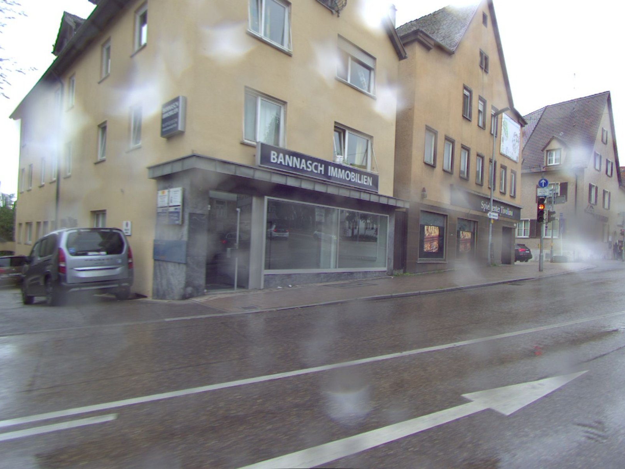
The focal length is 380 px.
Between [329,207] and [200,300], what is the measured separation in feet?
18.9

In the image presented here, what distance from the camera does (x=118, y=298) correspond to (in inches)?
375

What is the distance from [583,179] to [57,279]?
3960 centimetres

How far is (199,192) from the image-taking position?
358 inches

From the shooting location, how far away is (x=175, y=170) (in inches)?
369

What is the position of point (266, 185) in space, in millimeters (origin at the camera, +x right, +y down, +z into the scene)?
(-1248, -1294, 10500)

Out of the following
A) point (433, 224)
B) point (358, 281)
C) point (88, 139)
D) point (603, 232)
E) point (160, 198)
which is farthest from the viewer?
point (603, 232)

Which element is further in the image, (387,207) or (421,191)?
(421,191)

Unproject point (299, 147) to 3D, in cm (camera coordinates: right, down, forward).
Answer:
(-37, -248, 1150)

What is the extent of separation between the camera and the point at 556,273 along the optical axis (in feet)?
48.5

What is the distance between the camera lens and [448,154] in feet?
60.2

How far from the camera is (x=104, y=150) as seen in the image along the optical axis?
13.1 m

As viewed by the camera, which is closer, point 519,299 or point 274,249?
point 519,299

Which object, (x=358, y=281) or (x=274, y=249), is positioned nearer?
(x=358, y=281)

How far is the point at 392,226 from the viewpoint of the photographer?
1542cm

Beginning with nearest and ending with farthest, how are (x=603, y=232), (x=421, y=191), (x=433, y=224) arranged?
1. (x=421, y=191)
2. (x=433, y=224)
3. (x=603, y=232)

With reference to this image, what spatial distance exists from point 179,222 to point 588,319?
8625mm

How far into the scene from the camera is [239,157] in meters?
9.98

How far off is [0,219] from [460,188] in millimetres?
30618

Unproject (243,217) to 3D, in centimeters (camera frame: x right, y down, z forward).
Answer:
(-189, -44, 1058)

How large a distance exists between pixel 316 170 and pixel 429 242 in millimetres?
8332

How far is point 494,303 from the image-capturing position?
859cm

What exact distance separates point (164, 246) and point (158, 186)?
1.47 meters
